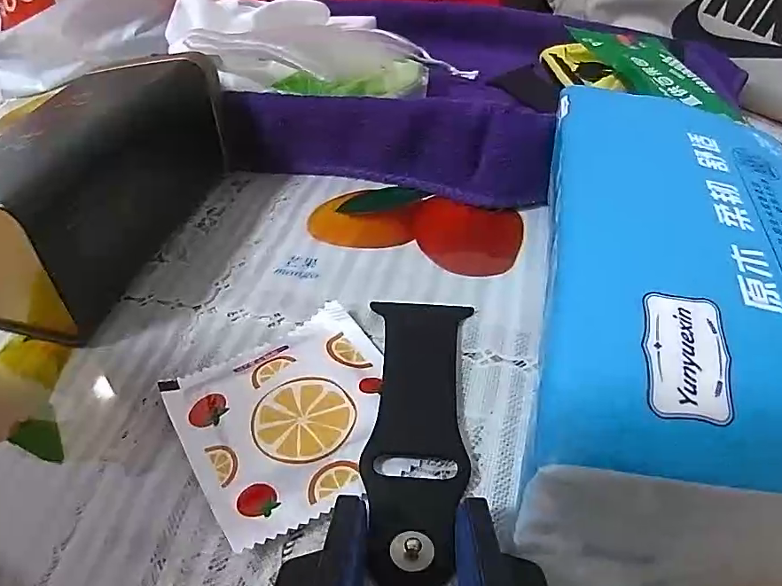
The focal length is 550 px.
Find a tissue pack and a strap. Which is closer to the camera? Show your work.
Tissue pack: pixel (711, 323), depth ≈ 8.9 cm
Strap: pixel (418, 411), depth ≈ 14.9 cm
Depths: 8.9 < 14.9
Closer: tissue pack
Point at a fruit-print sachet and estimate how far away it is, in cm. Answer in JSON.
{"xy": [277, 429], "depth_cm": 14.6}
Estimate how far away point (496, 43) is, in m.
0.333
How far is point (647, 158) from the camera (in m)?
0.129
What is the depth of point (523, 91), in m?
0.272
